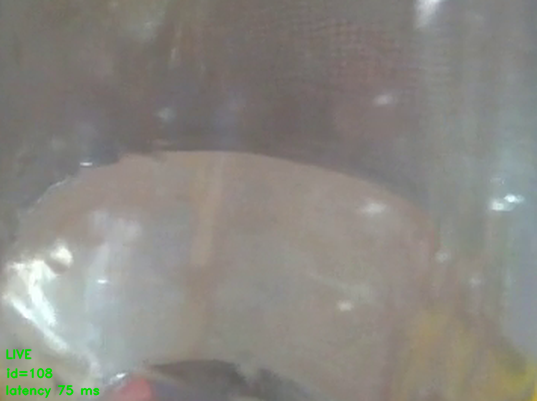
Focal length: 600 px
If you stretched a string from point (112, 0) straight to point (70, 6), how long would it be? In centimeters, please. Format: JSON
{"estimate_cm": 1.7}

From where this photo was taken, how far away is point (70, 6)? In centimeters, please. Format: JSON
{"estimate_cm": 22.9}

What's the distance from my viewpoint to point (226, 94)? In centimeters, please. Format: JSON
{"estimate_cm": 24.6}

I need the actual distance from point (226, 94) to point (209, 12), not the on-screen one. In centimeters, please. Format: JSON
{"estimate_cm": 3.4}

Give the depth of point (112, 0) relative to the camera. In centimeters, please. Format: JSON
{"estimate_cm": 23.1}

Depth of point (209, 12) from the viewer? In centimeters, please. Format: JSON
{"estimate_cm": 24.0}

